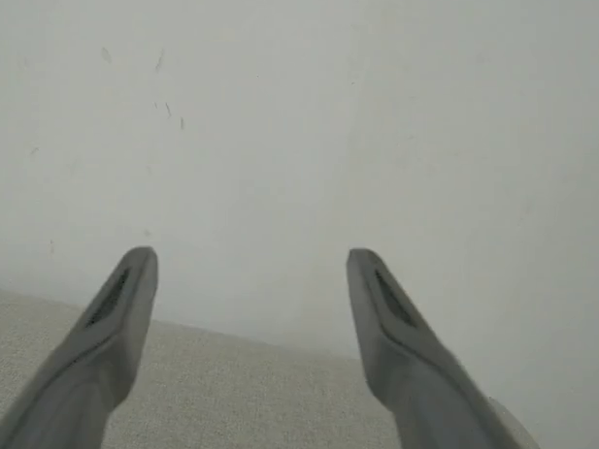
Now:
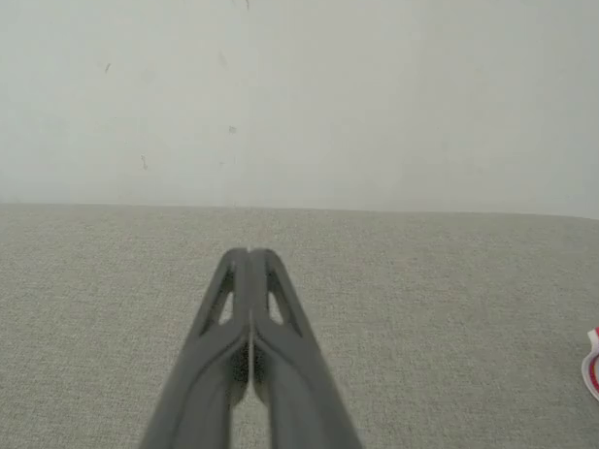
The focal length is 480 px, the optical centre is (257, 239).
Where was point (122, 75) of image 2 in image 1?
[48, 161]
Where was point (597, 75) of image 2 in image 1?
[486, 249]
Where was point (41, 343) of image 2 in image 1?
out of view
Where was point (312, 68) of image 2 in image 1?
[233, 193]
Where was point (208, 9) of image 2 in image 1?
[144, 120]
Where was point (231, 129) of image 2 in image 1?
[147, 233]
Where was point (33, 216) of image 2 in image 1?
out of view
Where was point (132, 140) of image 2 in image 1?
[45, 223]
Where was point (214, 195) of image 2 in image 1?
hidden
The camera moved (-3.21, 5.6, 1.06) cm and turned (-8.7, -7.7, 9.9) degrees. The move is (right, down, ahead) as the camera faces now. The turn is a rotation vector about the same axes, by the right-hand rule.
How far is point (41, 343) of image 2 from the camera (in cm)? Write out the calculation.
In image 1: out of view, so can't triangulate
Estimated depth: about 29.9 cm
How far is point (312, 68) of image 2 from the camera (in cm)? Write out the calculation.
In image 1: (233, 193)
Lens distortion: small
Without the rotation = (233, 193) rotated by (8.7, 7.7, -9.9) degrees = (283, 117)
Disparity in y = 117 - 68 = 49 px
Pixels from centre = 117 - 239 = -122 px
Depth = (focal length * move down - pixels from centre * move ahead) / disparity = (480 * 5.6 - (-122) * 1.06) / 49 = (2688 - (-129.32)) / 49 = 2817.32 / 49 = 57.5 cm
